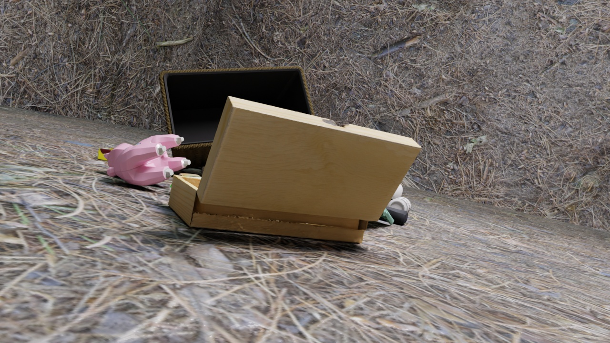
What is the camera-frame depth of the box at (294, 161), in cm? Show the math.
Edge pixels: (176, 176), (375, 221)
True span across the view ≈ 25.9 cm
Span in pixels = √((375 − 176)² + (221 − 176)²) = 204 px
Focal length ≈ 440 px
Depth = focal length × true span ÷ span in pixels = 440 × 25.9 ÷ 204 = 55.9 cm
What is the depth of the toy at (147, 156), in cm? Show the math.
Edge pixels: (109, 175), (184, 157)
True span across the view ≈ 12.9 cm
Span in pixels = √((184 − 109)² + (175 − 157)²) = 77 px
Depth = focal length × true span ÷ span in pixels = 440 × 12.9 ÷ 77 = 73.7 cm
